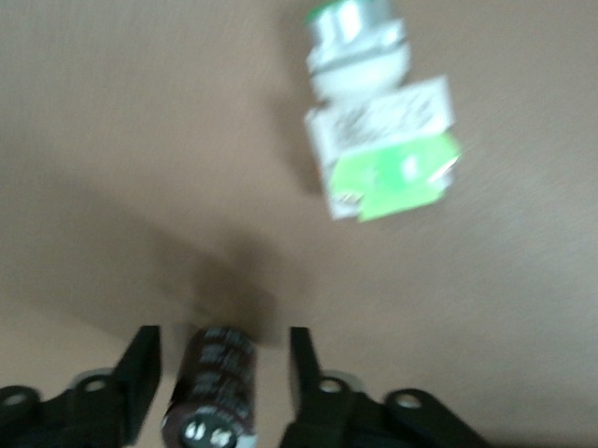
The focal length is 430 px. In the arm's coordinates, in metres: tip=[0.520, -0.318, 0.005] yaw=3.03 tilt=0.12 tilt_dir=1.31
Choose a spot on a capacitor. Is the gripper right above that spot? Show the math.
Capacitor: pixel (214, 397)
Going straight down, the gripper lands at: (223, 365)
Gap right in the image ≈ -0.001 m
Gap up in the image ≈ 0.008 m, after correcting for the viewing angle (in raw pixels, the point is below the landing spot)
Image right, in the arm's axes = (cos(yaw), sin(yaw)) = (cos(3.03), sin(3.03)) = (-0.994, 0.111)
Image up, in the arm's axes = (-sin(yaw), cos(yaw)) = (-0.111, -0.994)
Move = gap right * image right + gap up * image up = -0.001 * (-0.994, 0.111) + 0.008 * (-0.111, -0.994) = (0.000, -0.008) m
Goal = tip + move = (0.520, -0.318) + (0.000, -0.008) = (0.520, -0.326) m
Distance to move = sqrt(0.000^2 + (-0.008)^2) = 0.008 m
Lined up (within 0.02 m)? 0.008 < 0.02, so yes
